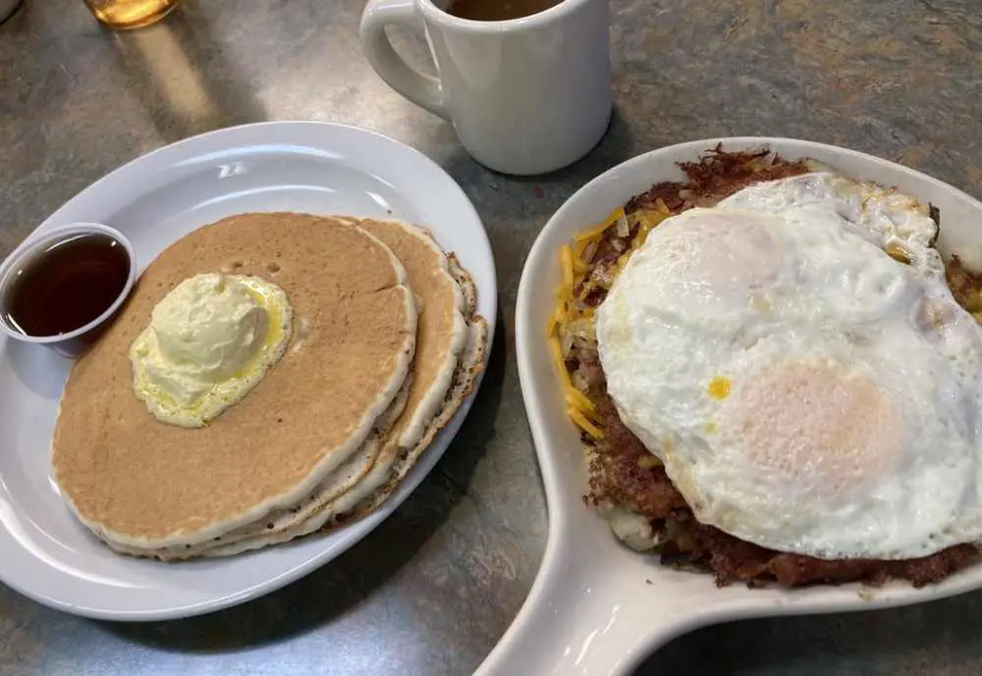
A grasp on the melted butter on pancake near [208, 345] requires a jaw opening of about 3 in.
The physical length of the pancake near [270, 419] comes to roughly 6 in.
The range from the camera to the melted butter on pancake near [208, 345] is 18 in.
